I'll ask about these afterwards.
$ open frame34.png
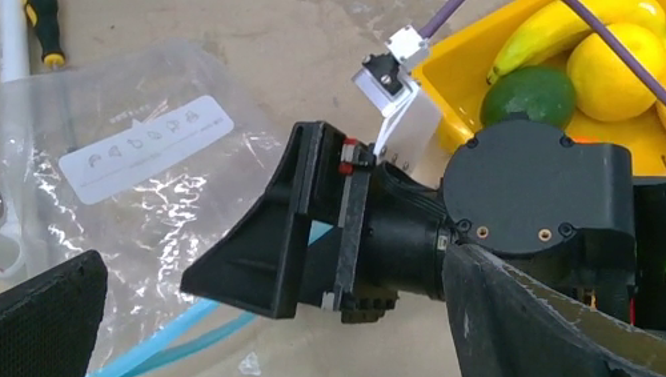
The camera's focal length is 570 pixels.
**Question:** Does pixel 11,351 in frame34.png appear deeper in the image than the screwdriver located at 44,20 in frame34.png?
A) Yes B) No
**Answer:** B)

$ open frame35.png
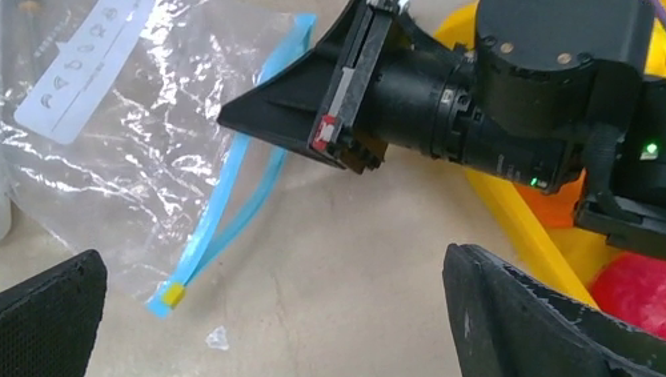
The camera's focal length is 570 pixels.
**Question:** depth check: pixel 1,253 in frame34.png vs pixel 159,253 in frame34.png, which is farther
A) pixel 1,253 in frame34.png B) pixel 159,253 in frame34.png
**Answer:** B)

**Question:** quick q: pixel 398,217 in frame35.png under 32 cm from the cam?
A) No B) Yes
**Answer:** A)

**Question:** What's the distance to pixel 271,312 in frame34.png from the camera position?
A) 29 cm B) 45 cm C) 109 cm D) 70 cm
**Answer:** A)

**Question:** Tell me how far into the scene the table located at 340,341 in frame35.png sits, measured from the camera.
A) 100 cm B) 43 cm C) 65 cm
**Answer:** B)

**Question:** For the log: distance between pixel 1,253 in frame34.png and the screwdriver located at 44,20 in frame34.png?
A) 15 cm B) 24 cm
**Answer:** B)

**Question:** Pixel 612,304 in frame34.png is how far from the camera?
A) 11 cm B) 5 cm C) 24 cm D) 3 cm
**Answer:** C)

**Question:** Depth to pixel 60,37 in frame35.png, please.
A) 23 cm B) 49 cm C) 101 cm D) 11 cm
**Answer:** B)

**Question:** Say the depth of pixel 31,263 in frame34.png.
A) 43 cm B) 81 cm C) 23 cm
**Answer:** A)

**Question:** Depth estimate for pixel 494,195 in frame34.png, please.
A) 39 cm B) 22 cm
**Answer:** B)

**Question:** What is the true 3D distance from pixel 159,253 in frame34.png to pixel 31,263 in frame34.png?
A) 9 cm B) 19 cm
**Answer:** A)

